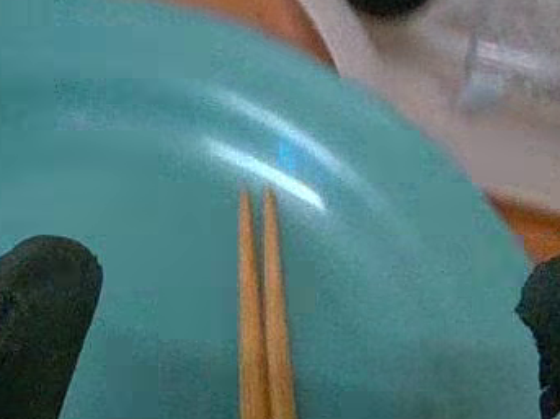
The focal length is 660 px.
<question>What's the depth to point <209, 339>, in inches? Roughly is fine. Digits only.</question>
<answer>7</answer>
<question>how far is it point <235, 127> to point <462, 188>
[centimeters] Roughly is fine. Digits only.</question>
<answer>7</answer>
